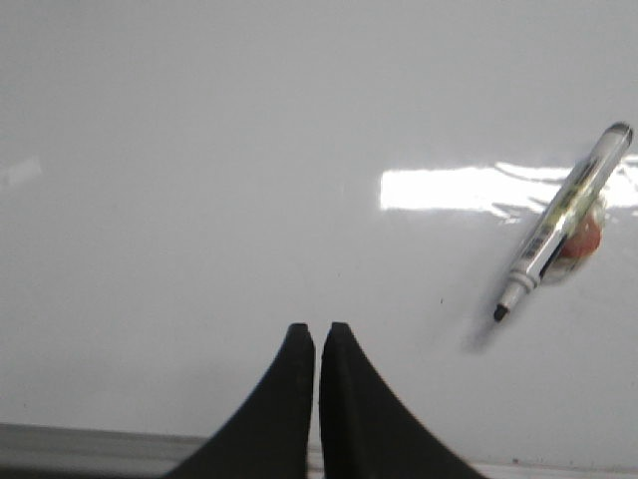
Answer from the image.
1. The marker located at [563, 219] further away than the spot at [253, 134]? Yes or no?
No.
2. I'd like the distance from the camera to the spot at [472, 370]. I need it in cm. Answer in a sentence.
The spot at [472, 370] lies at roughly 25.0 cm from the camera.
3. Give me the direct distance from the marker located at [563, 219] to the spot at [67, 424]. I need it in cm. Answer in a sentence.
The distance from the marker located at [563, 219] to the spot at [67, 424] is 27.0 cm.
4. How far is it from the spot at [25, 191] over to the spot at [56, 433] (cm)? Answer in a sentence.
The direct distance between the spot at [25, 191] and the spot at [56, 433] works out to 14.2 cm.
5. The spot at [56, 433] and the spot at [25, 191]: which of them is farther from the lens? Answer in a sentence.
From the camera's viewpoint, the farther of the spot at [56, 433] and the spot at [25, 191] is the spot at [25, 191].
